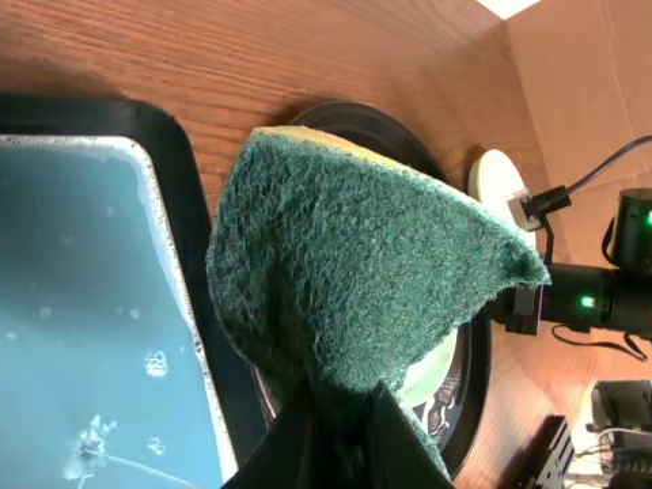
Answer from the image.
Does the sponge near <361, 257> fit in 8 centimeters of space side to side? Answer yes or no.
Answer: yes
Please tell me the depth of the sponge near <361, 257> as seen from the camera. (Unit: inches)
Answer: 3 inches
